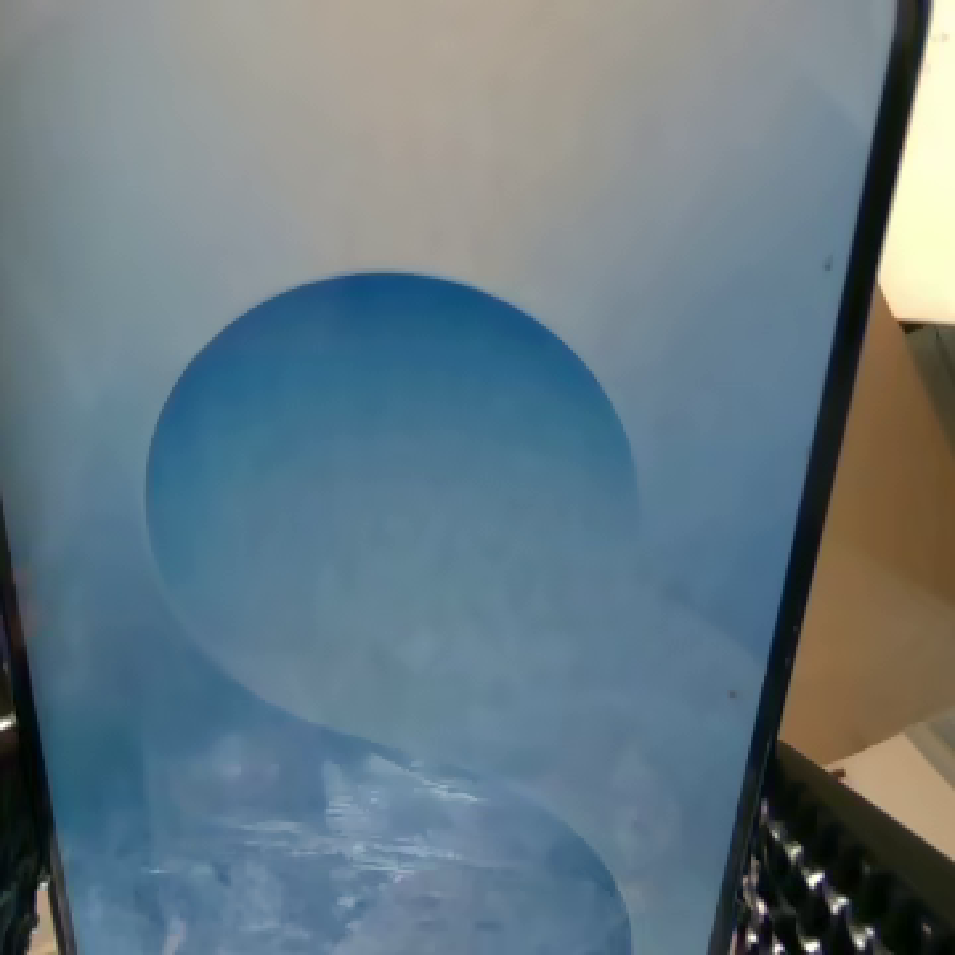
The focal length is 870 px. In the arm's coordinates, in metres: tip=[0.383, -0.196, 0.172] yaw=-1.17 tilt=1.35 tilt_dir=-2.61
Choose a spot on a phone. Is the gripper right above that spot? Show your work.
Phone: at (407, 266)
Spot straight below the gripper: (390, 783)
Error right in the image ~ 0.028 m
Error up in the image ~ 0.015 m
Image right, in the arm's axes = (cos(yaw), sin(yaw)) = (cos(-1.17), sin(-1.17)) = (0.390, -0.921)
Image up, in the arm's axes = (-sin(yaw), cos(yaw)) = (0.921, 0.390)
Move = error right * image right + error up * image up = 0.028 * (0.390, -0.921) + 0.015 * (0.921, 0.390) = (0.025, -0.020) m
Goal = tip + move = (0.383, -0.196) + (0.025, -0.020) = (0.408, -0.216) m
Distance to move = sqrt(0.025**2 + (-0.020)**2) = 0.032 m
Lined up (within 0.02 m)? 0.032 >= 0.02, so no
